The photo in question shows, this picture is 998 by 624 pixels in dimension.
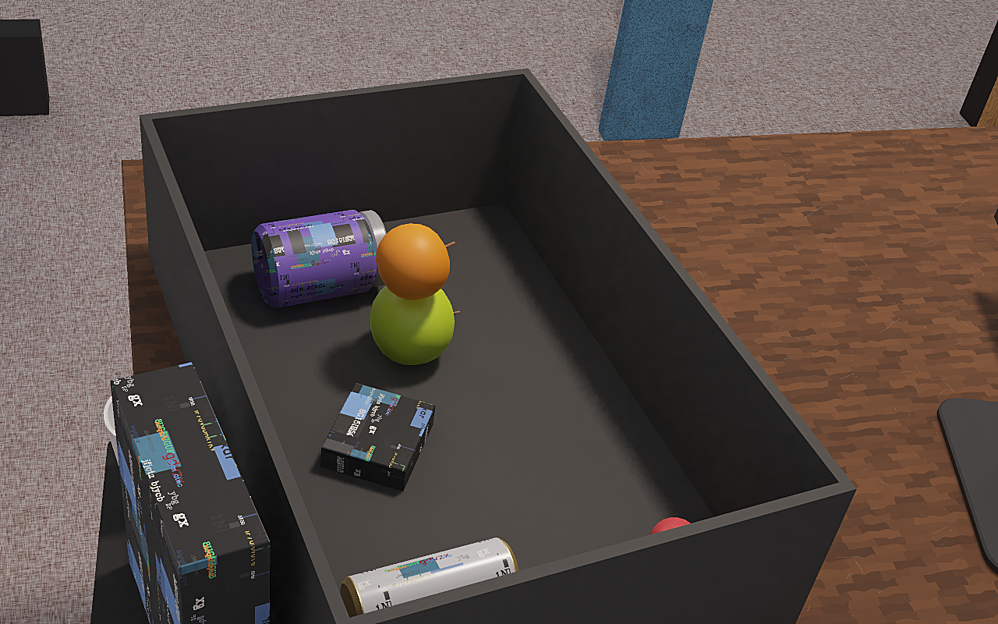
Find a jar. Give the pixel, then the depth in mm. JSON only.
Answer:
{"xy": [316, 257], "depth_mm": 1247}

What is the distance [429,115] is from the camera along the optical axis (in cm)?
134.2

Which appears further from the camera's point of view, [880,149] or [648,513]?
[880,149]

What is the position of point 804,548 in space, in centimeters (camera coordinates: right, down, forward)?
(23.3, 18.1, 99.8)

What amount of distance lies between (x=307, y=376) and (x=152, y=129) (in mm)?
268

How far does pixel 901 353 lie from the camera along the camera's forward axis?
1357mm

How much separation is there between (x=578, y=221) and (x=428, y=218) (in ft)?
0.668

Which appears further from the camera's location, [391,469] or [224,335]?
[391,469]

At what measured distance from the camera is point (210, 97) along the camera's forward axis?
10.511 ft

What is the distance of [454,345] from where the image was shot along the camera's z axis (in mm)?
1279

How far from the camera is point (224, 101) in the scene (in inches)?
125.92

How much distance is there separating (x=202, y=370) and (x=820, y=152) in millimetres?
856

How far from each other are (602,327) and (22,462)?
1383mm

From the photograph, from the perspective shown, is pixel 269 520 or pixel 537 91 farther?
pixel 537 91

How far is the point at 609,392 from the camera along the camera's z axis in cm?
125.6

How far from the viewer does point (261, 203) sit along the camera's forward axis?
1.330 meters

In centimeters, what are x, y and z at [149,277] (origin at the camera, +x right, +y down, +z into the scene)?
(-34.9, -3.5, 130.5)

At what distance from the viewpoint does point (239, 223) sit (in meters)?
1.335
